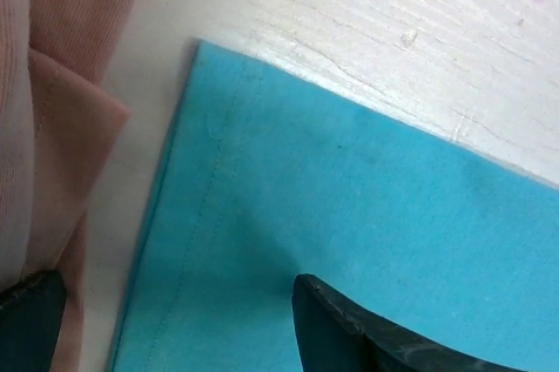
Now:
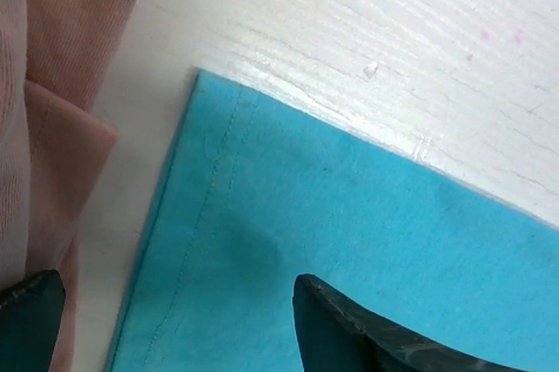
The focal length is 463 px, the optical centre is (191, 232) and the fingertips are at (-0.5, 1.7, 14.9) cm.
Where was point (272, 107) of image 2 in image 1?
[279, 80]
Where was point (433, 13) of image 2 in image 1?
out of view
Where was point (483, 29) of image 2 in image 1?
out of view
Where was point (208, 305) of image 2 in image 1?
[214, 298]
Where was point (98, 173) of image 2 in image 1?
[107, 151]
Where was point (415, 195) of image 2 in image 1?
[439, 173]
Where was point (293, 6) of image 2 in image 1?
out of view
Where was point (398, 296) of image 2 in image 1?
[421, 284]
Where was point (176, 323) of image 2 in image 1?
[181, 317]
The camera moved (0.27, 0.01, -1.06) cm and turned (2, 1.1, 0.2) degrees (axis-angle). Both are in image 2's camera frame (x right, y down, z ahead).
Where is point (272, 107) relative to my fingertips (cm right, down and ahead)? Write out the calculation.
Same point in image 1: (279, 80)
Lens distortion: small
Corrected for the turn = (279, 80) rotated by (-2, -1.1, -0.2) degrees = (268, 98)
Shift in y = 98 − 107 = -9 px, too small to triangulate
Estimated depth ≈ 14.8 cm
Right of the camera = (x − centre x) × depth / focal length = (272 − 191) × 14.8 / 463 = 2.6 cm
Down from the camera = (y − centre y) × depth / focal length = (107 − 232) × 14.8 / 463 = -4.0 cm
Offset = (right, down, depth) − fingertips = (2.6, -4.0, 14.8) − (-0.5, 1.7, 14.9) = (3.1, -5.7, -0.1) cm
Between the fingers? no
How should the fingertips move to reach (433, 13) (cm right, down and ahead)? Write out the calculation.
Same point in image 1: out of view, so can't triangulate
Estimated depth ≈ 14.2 cm
Right of the camera = (x − centre x) × depth / focal length = (433 − 191) × 14.2 / 463 = 7.4 cm
Down from the camera = (y − centre y) × depth / focal length = (13 − 232) × 14.2 / 463 = -6.7 cm
Offset = (right, down, depth) − fingertips = (7.4, -6.7, 14.2) − (-0.5, 1.7, 14.9) = (7.9, -8.4, -0.7) cm
Between the fingers? no
